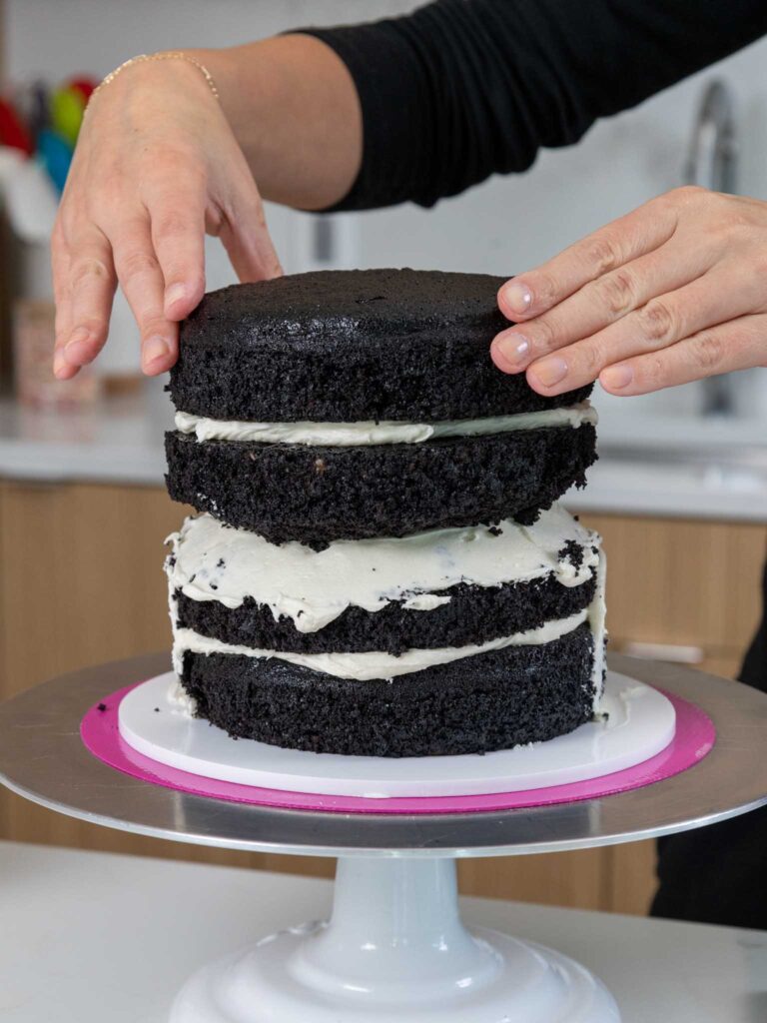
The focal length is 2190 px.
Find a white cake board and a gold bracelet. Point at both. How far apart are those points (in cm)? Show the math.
White cake board: at (400, 777), depth ≈ 83.3 cm
Gold bracelet: at (156, 57), depth ≈ 102.8 cm
Difference in the image plane ≈ 33.4 cm
Depth difference = 102.8 - 83.3 = 19.5 cm
Distance = √(difference in the image plane² + depth difference²) = √(33.4² + 19.5²) = 38.7 cm
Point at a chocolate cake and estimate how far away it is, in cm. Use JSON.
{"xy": [379, 523], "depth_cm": 84.6}
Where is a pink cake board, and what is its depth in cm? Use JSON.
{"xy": [177, 779], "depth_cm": 84.1}
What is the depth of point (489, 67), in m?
1.180
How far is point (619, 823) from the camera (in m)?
0.796
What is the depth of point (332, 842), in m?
0.776
